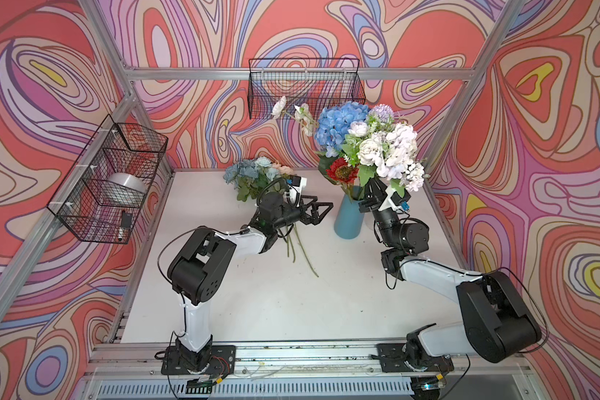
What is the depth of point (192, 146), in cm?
118.5
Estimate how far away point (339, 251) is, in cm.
97.1
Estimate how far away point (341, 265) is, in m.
0.932
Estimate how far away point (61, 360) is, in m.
0.647
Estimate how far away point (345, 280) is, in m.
0.916
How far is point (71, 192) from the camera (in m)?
0.650
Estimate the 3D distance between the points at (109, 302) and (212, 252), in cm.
56.1
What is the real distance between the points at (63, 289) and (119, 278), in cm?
22.7
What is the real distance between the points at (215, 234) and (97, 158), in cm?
45.4
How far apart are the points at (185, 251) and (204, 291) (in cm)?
9.1
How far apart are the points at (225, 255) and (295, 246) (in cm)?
49.6
